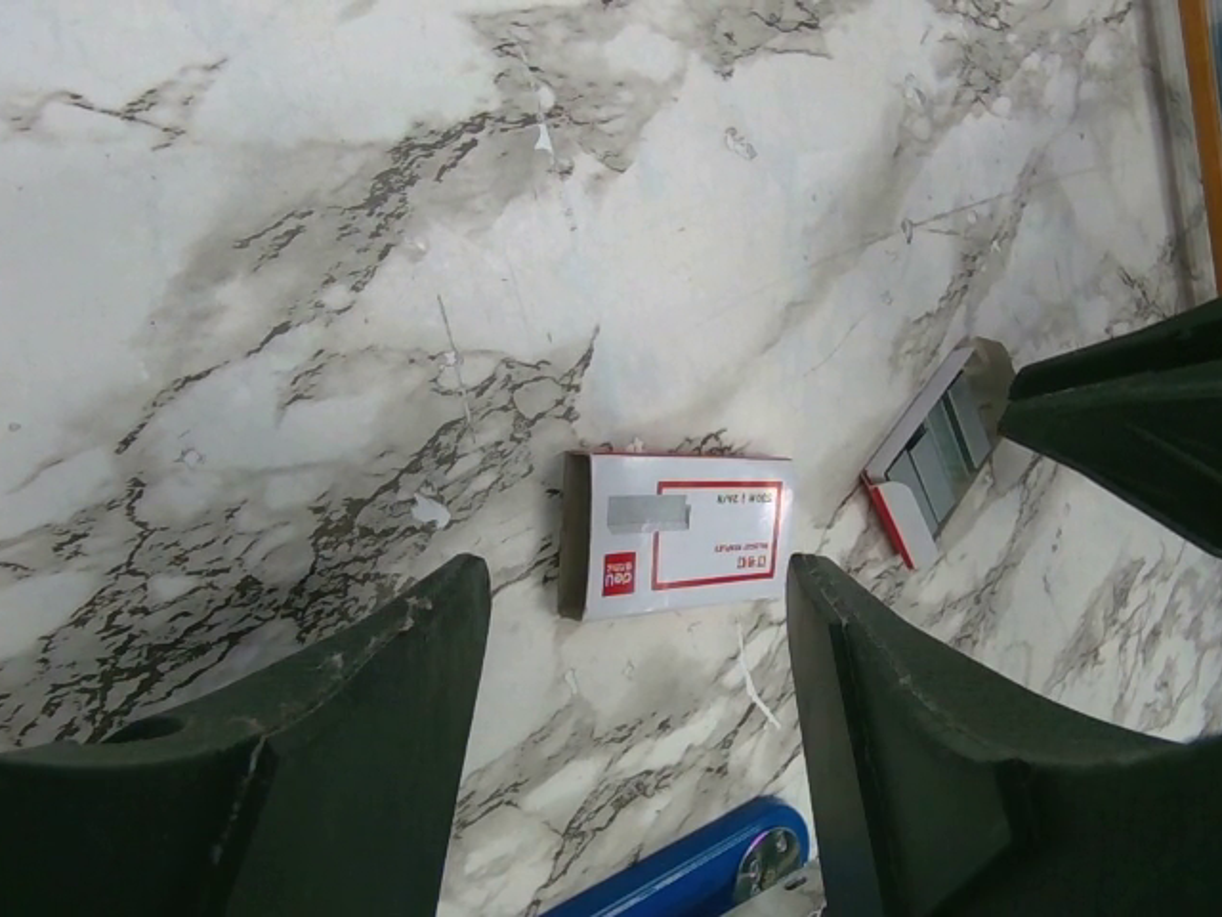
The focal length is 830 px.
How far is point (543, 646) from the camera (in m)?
0.196
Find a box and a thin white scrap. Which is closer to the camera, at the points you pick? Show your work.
Box: pixel (676, 520), depth ≈ 20.5 cm
Thin white scrap: pixel (755, 698), depth ≈ 24.5 cm
Compare the depths: 20.5 < 24.5
Closer: box
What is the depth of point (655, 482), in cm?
20.0
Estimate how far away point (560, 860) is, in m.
0.204
